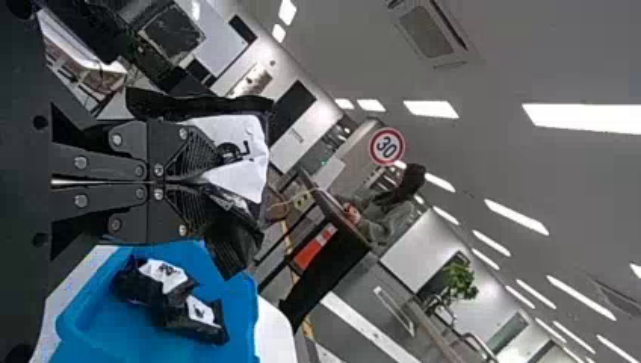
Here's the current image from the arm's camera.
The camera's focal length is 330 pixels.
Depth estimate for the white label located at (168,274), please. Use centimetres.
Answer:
Roughly 46.8 cm from the viewpoint.
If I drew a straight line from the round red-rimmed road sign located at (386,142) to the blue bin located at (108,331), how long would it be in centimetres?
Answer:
Looks like 385.5 cm.
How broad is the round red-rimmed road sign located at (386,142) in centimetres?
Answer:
The round red-rimmed road sign located at (386,142): about 42.8 cm.
